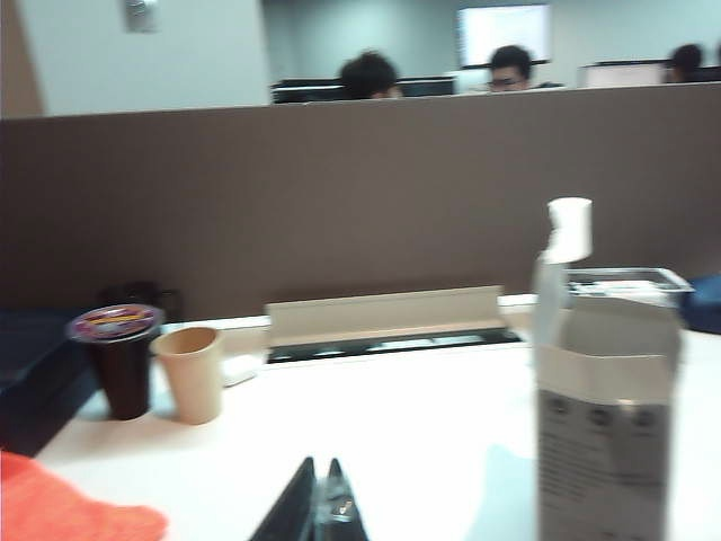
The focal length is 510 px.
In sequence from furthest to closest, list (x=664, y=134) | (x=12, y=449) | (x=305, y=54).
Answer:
(x=305, y=54), (x=664, y=134), (x=12, y=449)

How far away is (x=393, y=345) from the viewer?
0.75m

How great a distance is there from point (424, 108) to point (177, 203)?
389mm

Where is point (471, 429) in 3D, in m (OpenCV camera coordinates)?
(0.108, 0.168, 0.546)

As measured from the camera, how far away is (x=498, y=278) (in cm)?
84.4

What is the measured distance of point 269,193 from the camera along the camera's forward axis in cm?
76.5

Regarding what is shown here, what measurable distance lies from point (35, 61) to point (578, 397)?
2.05m

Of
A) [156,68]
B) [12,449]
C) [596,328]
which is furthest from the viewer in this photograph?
[156,68]

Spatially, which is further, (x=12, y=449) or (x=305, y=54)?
(x=305, y=54)

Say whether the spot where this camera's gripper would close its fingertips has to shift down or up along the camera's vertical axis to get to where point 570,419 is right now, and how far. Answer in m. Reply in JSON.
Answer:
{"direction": "down", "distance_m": 0.053}

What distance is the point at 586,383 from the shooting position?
0.996 feet

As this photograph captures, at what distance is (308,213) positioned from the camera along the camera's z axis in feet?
2.56

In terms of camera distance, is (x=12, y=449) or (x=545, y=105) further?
(x=545, y=105)

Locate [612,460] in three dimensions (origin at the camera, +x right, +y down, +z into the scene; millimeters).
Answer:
(149, 116, 316)

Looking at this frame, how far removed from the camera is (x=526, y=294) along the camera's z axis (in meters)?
0.86

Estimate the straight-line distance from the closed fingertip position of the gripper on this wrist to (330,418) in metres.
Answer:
0.50

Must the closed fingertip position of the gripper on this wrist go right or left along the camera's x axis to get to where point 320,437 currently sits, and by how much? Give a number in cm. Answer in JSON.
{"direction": "left", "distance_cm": 4.4}

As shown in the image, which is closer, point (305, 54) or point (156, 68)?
point (156, 68)

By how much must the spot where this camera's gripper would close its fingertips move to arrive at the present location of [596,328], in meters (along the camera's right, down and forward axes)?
(0.193, 0.008, 0.323)

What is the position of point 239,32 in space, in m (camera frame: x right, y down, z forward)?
(-0.524, -0.961, 2.060)

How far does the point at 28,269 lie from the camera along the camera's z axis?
0.77 metres

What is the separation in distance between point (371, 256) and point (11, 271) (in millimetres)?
540

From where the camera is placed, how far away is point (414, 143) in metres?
0.76

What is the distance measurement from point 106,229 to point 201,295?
16.6 cm

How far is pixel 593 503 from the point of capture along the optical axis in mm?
329

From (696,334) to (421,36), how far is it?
4285 millimetres

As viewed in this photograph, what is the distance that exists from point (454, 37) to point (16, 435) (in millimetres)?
4640
